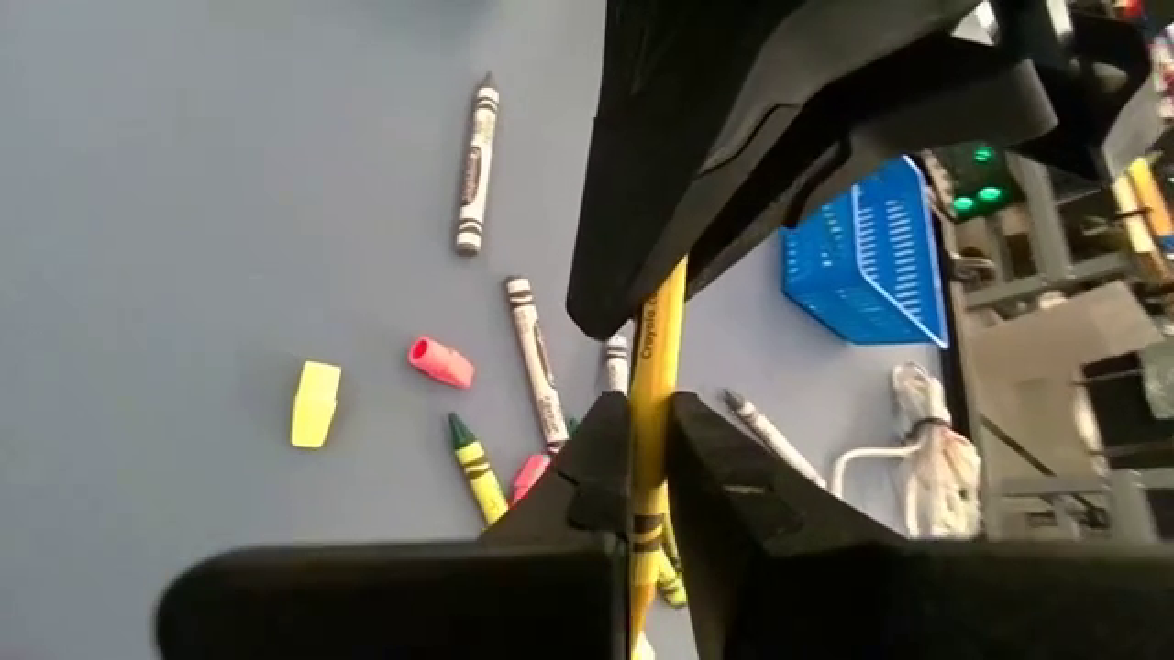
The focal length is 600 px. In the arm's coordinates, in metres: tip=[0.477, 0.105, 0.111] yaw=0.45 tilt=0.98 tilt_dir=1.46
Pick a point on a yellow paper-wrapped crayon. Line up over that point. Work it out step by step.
Yellow paper-wrapped crayon: pixel (644, 367)
Where the gripper would land: (403, 501)
Offset right in the image: about -0.006 m (measured in the arm's xy plane; from this camera angle, the point appears right of the landing spot)
Offset up in the image: about 0.010 m
Image right, in the arm's axes = (cos(yaw), sin(yaw)) = (cos(0.45), sin(0.45)) = (0.900, 0.435)
Image up, in the arm's axes = (-sin(yaw), cos(yaw)) = (-0.435, 0.900)
Move = offset right * image right + offset up * image up = -0.006 * (0.900, 0.435) + 0.010 * (-0.435, 0.900) = (-0.010, 0.006) m
Goal = tip + move = (0.477, 0.105) + (-0.010, 0.006) = (0.467, 0.111) m
Length of the move = sqrt((-0.010)^2 + 0.006^2) = 0.012 m
Lined up already (within 0.02 m)? 0.012 < 0.02, so yes
